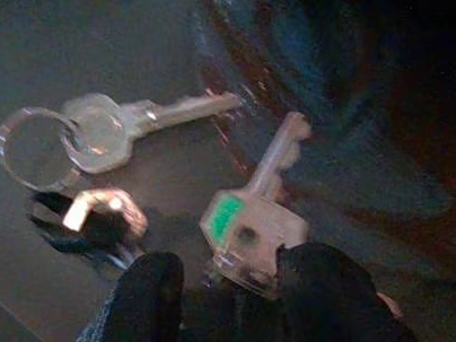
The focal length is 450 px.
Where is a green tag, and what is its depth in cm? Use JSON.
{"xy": [229, 209], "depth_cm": 12.7}
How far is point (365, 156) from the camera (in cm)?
14.0
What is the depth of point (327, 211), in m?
0.136
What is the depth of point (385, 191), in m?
0.138
